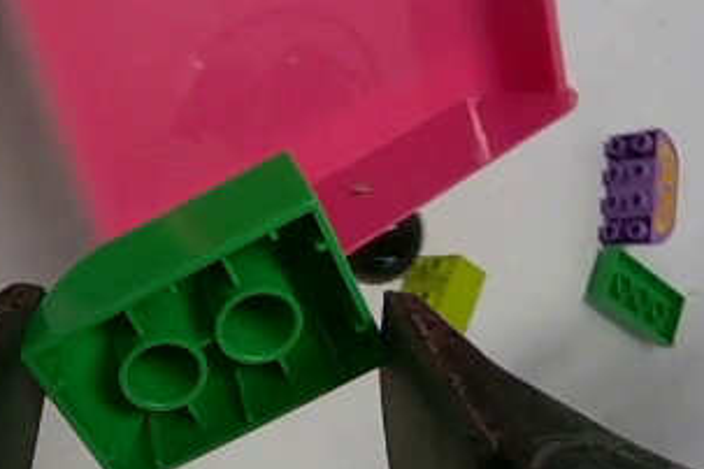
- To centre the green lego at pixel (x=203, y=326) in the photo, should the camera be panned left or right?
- left
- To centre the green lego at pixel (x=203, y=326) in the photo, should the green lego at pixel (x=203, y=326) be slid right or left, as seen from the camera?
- right
